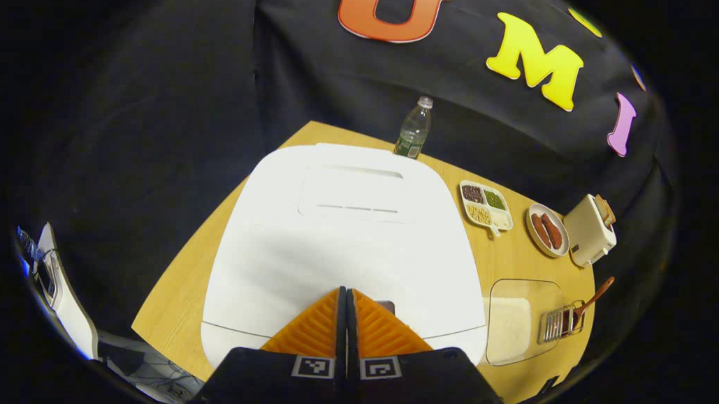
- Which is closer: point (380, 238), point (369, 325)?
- point (369, 325)
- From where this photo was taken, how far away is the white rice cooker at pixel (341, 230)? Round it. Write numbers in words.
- eight inches
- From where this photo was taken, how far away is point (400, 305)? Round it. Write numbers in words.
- six inches
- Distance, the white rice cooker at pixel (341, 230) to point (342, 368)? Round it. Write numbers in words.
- six inches
